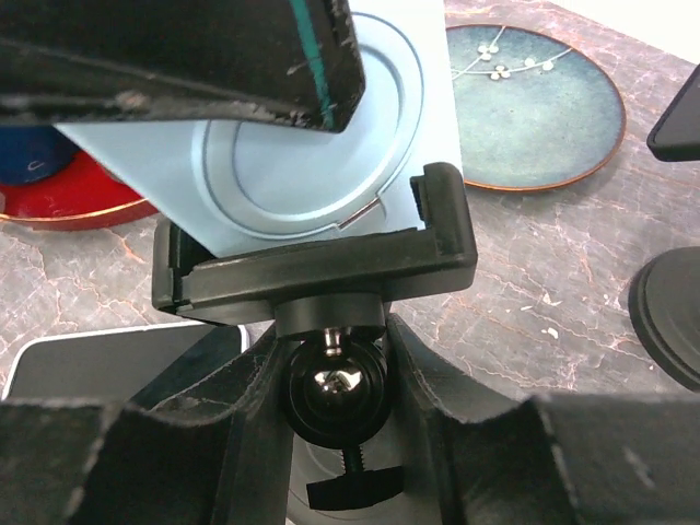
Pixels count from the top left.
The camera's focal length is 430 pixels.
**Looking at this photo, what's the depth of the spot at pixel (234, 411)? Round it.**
7 cm

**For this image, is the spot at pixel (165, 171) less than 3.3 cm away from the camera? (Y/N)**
N

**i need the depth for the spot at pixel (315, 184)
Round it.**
10 cm

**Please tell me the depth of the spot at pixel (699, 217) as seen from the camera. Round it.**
33 cm

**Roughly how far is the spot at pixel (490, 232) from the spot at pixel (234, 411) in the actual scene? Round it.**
29 cm

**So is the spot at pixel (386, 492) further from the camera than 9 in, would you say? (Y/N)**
N

